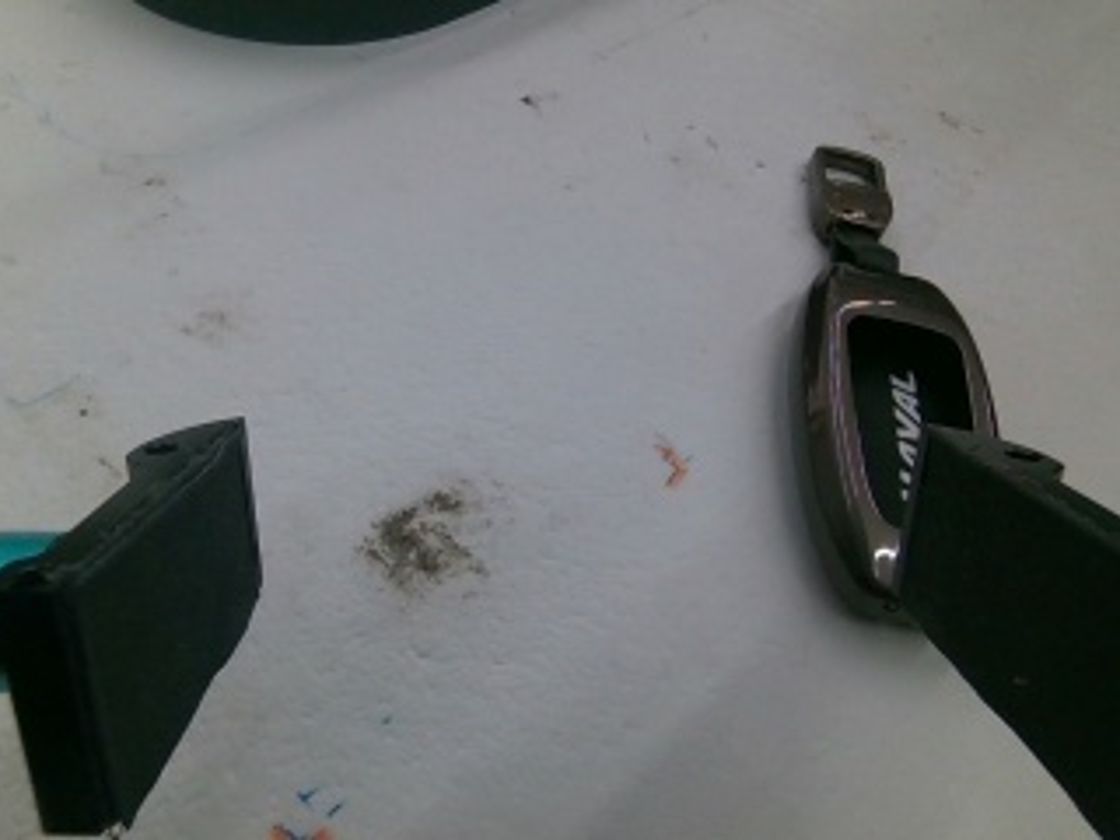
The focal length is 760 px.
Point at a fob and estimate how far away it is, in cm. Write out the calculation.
Pixel: (890, 358)
Edge pixels: (798, 381), (990, 391)
Apparent size = sqrt((990 - 798)**2 + (391 - 381)**2) = 192 px
Physical size ~ 4.0 cm
Depth = focal length * physical size / apparent size = 760 * 4.0 / 192 = 15.8 cm
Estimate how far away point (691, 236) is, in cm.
21.1
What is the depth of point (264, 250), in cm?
19.2
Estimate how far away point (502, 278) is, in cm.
19.4
